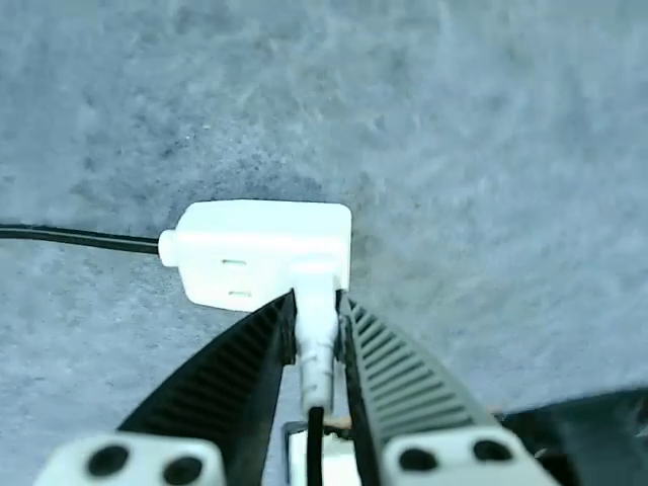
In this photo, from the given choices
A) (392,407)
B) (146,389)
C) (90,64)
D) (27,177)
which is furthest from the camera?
(146,389)

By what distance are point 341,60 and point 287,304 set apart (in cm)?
6.7

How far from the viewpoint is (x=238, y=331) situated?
111mm

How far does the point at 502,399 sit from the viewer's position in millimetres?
232

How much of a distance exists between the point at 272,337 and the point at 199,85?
0.07m

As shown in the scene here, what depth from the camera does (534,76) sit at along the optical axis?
4.69 inches

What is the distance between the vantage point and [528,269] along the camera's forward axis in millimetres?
170

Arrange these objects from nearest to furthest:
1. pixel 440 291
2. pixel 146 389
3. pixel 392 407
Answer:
pixel 392 407 < pixel 440 291 < pixel 146 389

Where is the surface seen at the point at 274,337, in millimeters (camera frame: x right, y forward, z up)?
(-12, 112, -23)

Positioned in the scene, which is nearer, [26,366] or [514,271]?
[514,271]

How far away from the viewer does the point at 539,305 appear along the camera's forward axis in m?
0.18

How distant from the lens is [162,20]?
0.11 meters

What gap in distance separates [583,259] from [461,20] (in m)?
0.10

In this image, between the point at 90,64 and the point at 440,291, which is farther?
the point at 440,291

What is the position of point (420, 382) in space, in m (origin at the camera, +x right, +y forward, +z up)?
(0.020, 0.093, -0.028)

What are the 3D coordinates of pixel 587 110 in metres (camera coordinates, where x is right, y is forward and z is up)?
(0.072, 0.126, 0.036)

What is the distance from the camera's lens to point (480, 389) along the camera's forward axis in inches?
8.91

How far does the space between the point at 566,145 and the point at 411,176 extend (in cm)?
4.5

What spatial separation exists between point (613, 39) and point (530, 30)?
0.02 meters

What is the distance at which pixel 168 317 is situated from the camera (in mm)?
190

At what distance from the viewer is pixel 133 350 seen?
0.21 metres

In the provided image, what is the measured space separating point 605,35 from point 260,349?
0.371ft

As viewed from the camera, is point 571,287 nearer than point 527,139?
No
